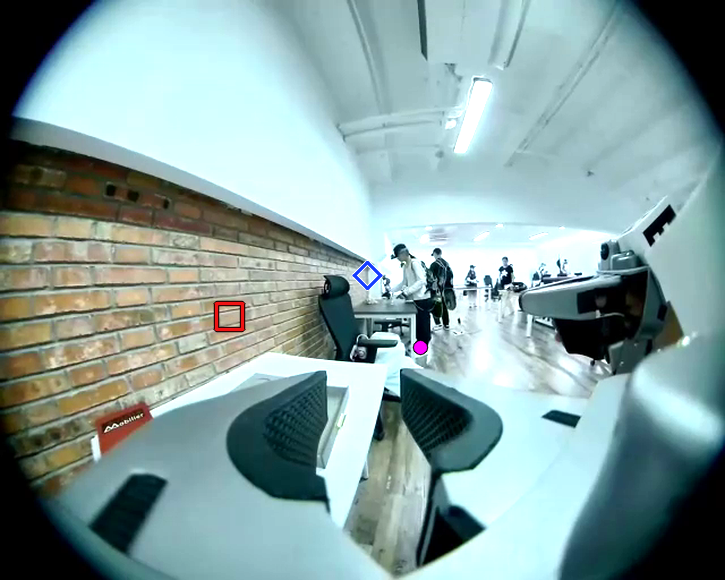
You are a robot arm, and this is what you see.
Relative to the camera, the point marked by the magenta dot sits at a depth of 2.2 meters.
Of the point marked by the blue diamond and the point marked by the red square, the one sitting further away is the point marked by the blue diamond.
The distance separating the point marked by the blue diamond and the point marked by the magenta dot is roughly 1.6 meters.
